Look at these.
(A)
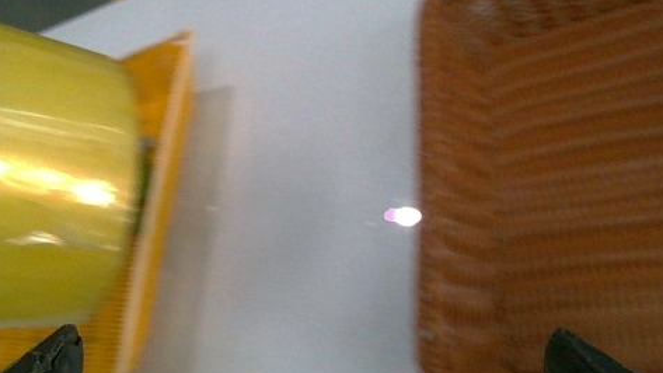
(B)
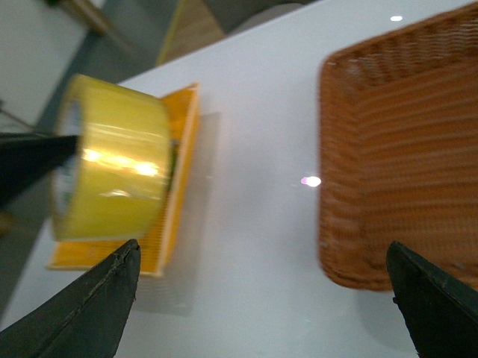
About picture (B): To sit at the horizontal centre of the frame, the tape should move right.
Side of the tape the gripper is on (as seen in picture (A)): right
